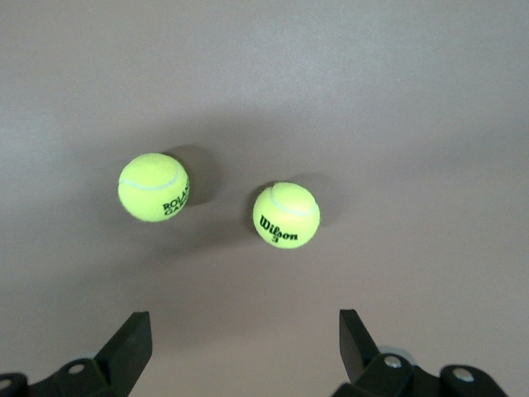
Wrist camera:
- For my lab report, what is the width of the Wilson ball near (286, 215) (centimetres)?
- 6.7 centimetres
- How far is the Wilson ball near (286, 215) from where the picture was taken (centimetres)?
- 30.3 centimetres
